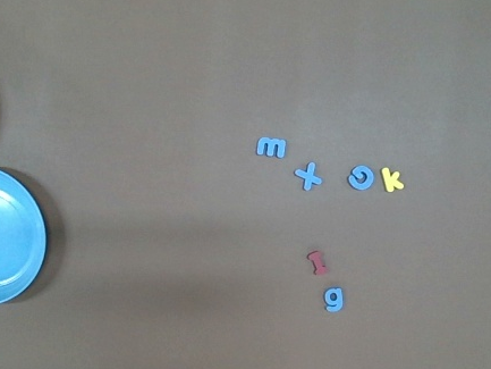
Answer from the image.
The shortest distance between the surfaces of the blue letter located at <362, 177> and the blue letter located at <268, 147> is 0.093 m.
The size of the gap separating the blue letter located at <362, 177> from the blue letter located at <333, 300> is 0.137 m.
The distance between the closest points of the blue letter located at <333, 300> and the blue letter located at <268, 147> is 0.191 m.
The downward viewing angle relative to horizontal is 87 degrees.
